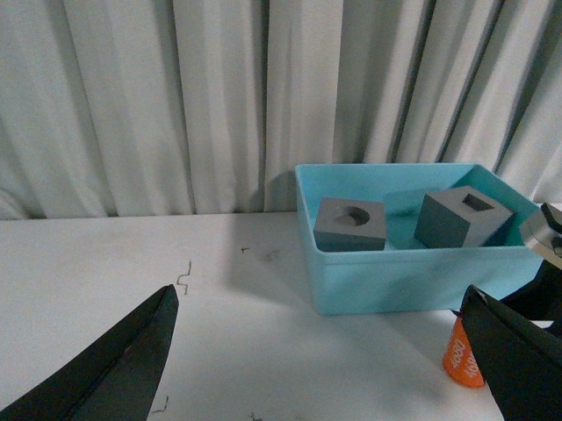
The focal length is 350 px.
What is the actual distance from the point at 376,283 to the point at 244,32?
374 mm

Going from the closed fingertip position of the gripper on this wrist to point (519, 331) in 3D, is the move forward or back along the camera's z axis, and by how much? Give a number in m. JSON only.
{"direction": "back", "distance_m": 0.022}

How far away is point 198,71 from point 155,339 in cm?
47.4

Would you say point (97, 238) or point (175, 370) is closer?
point (175, 370)

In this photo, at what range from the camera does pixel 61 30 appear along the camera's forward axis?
18.27 inches

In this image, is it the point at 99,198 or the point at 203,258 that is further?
the point at 99,198

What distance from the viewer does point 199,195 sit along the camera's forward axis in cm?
61.3

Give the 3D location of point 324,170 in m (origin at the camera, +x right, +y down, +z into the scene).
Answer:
(0.073, -0.075, 0.583)

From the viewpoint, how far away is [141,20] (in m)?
0.459

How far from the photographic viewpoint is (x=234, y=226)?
606mm

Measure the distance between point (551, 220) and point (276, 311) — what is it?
0.301 metres

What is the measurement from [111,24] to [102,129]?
150 millimetres

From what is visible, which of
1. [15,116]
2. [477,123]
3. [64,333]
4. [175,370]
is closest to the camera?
[175,370]

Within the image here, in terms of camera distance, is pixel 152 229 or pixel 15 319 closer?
pixel 15 319

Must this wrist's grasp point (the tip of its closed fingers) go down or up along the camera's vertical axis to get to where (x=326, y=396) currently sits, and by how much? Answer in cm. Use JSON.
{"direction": "down", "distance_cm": 16.0}

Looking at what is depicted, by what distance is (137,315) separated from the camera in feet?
0.274

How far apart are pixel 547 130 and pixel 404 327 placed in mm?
445

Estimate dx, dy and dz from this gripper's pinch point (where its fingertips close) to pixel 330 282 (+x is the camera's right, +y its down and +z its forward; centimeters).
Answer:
(4.8, 5.5, 29.6)

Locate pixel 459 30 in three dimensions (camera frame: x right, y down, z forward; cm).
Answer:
(25.4, -26.4, 49.3)

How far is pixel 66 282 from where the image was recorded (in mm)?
484

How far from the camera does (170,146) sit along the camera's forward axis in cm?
56.2

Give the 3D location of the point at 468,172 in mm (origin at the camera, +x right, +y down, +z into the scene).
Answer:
(324, -75, 601)

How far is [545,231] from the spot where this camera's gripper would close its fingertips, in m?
0.251

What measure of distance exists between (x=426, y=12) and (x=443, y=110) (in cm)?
14.7

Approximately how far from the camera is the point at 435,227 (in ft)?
1.710

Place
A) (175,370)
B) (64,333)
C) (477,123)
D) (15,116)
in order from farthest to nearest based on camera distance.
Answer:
(477,123) > (15,116) > (64,333) > (175,370)

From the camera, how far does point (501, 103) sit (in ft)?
1.862
